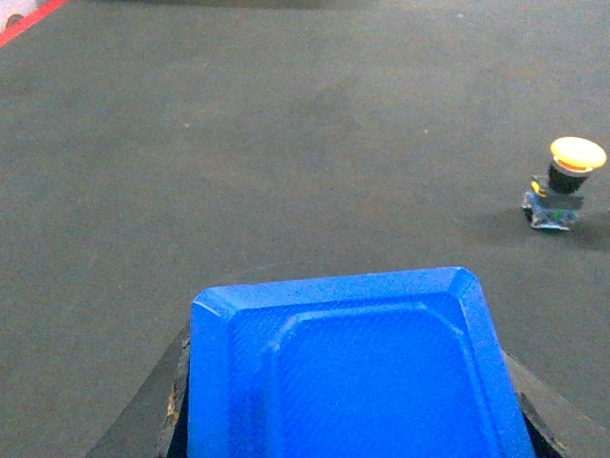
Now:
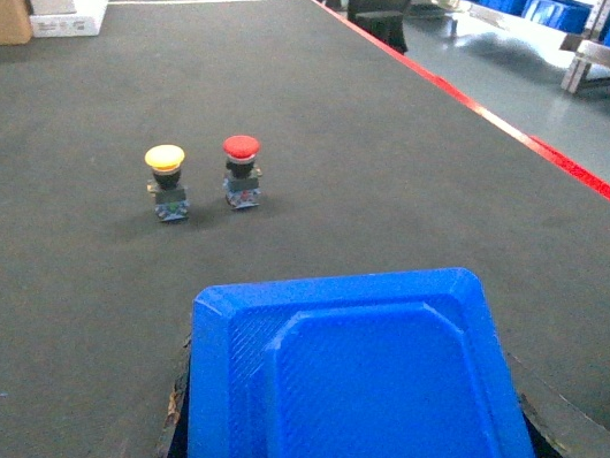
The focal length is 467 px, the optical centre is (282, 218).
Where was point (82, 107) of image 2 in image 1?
[394, 67]
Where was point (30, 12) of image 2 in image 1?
out of view
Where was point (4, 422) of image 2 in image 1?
hidden
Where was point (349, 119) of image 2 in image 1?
out of view
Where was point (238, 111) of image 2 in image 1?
[582, 97]
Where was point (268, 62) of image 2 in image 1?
[602, 39]
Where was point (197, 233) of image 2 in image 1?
[585, 253]
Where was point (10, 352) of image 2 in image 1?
hidden
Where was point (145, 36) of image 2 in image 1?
out of view
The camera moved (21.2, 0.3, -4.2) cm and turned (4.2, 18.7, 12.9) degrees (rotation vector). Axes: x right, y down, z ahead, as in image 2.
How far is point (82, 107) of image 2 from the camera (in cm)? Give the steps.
Same point in image 1: (394, 67)
Lens distortion: small
With the camera's turn undone = (394, 67) rotated by (-4.2, -18.7, -12.9) degrees = (208, 102)
Shift in x = 208 - 82 = 126 px
Pixels from centre = 208 - 282 = -74 px
Depth = (focal length * move right - pixels from centre * move ahead) / shift = (467 * 21.2 - (-74) * (-4.2)) / 126 = (9900.4 - 310.8) / 126 = 9589.6 / 126 = 76.1 cm
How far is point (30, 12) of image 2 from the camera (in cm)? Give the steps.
Same point in image 1: out of view, so can't triangulate
Depth: about 100.3 cm
